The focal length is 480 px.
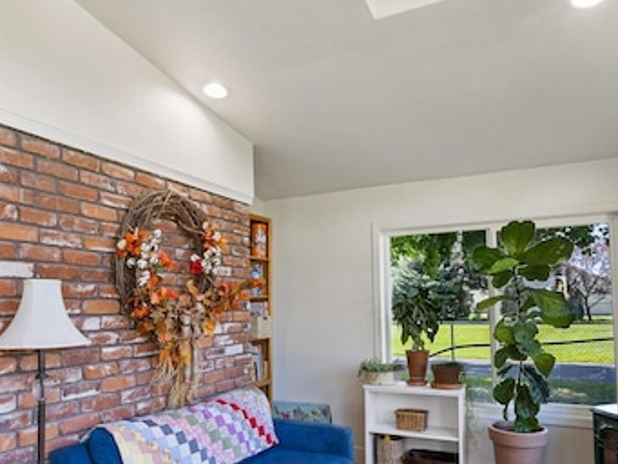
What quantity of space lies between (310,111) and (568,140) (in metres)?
1.79

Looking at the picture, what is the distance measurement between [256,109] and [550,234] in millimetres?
2407

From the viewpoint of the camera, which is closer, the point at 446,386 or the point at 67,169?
the point at 67,169

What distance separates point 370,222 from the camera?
14.0ft

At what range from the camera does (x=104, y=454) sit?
1.99 metres

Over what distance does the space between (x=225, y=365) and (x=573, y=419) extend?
101 inches

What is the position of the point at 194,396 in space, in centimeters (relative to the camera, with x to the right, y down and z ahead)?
(-69, 101, 281)

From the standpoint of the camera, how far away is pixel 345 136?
11.5 feet

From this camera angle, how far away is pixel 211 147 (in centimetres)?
321

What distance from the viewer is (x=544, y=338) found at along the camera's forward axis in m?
3.57

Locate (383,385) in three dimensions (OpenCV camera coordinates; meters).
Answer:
(0.60, 1.23, 3.66)

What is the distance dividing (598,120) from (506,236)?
36.6 inches

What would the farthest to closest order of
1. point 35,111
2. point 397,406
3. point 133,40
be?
point 397,406
point 133,40
point 35,111

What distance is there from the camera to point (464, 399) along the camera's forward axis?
357cm

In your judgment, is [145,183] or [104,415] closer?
[104,415]

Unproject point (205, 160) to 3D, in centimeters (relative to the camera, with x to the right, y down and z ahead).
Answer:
(-66, -44, 315)

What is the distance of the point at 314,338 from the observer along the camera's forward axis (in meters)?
4.34

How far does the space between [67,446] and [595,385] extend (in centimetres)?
350

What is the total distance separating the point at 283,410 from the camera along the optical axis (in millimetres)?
4034

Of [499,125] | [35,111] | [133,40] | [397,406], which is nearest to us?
[35,111]

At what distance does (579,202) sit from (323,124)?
1.98 metres

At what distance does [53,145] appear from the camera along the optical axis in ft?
7.25
